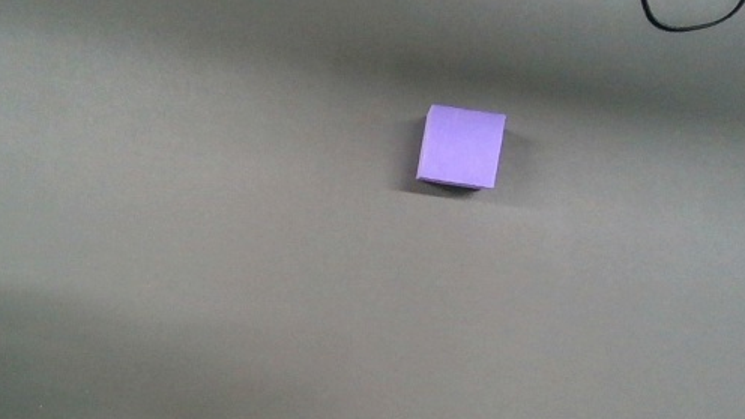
**Give your best guess for how wide the purple block at pixel (x=461, y=138) is.**
6.4 centimetres, roughly.

